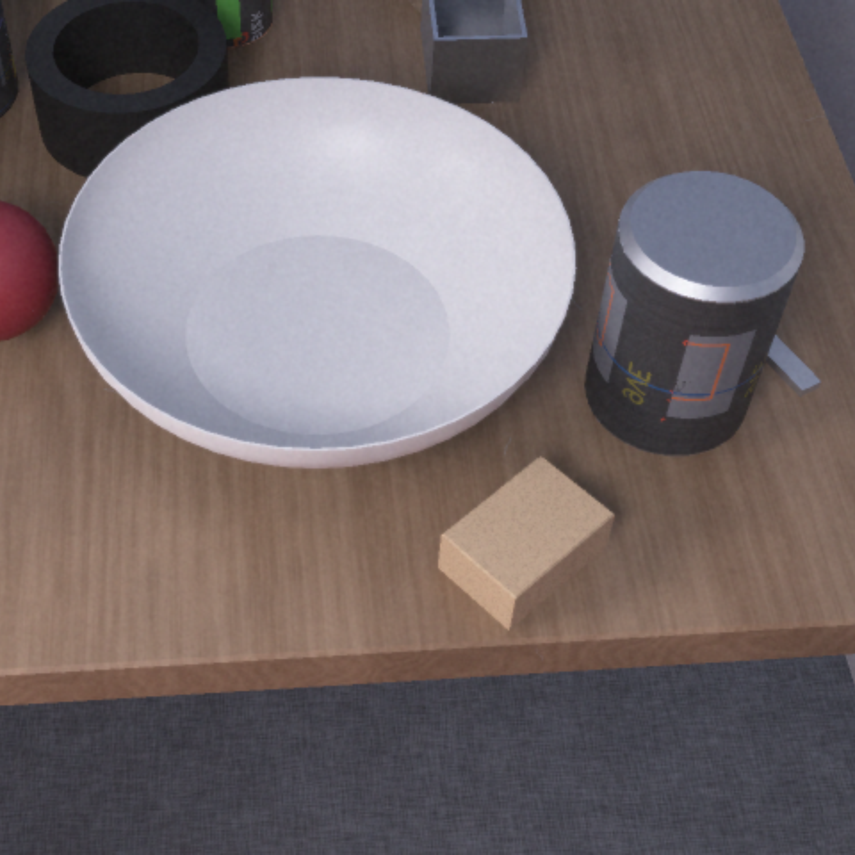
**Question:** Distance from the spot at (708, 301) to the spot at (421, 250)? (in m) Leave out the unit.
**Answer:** 0.18

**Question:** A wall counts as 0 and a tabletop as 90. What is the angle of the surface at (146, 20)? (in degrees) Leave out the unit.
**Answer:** 0

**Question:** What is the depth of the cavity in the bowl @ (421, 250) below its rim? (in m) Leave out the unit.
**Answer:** 0.06

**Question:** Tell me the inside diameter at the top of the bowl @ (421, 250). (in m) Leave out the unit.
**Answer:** 0.23

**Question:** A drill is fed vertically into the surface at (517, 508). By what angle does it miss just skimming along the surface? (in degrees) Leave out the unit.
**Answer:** 90

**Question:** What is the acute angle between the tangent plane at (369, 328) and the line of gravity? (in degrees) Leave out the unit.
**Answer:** 90

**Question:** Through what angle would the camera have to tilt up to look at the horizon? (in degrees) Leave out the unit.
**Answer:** 52

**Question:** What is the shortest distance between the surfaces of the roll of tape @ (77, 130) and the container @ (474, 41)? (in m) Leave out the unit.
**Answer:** 0.11

